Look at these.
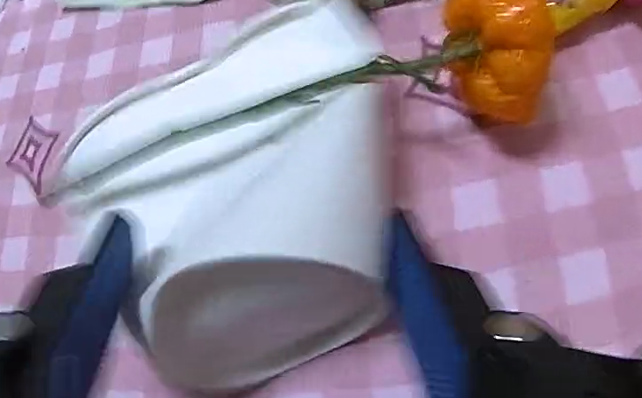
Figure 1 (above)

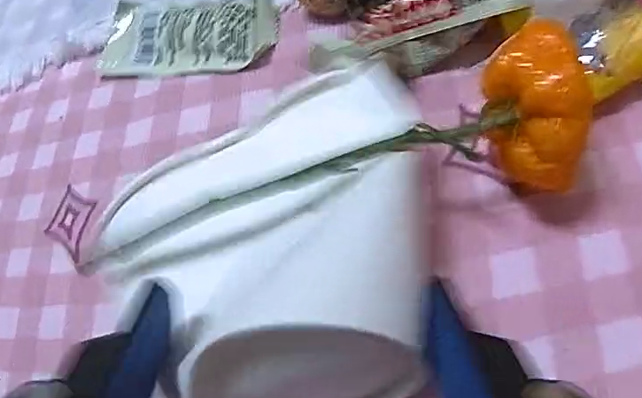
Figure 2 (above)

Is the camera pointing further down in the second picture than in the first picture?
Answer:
no
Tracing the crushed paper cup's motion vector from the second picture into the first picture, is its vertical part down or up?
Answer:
up
